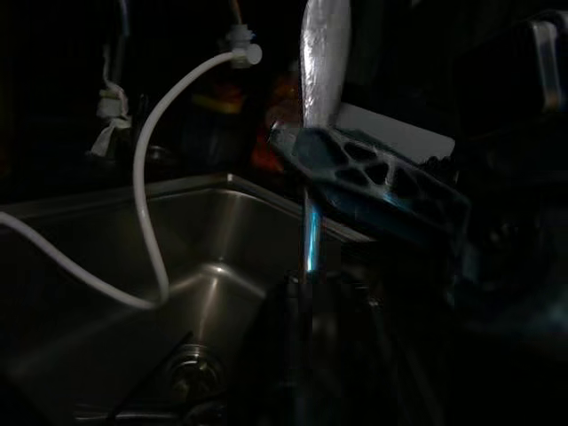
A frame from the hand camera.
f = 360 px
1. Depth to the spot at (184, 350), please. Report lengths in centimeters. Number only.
51.6
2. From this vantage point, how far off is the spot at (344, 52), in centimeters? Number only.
11.7
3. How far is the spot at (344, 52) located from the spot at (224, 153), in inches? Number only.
23.2
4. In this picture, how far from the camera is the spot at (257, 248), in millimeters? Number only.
664
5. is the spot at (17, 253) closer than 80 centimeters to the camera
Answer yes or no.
Yes.
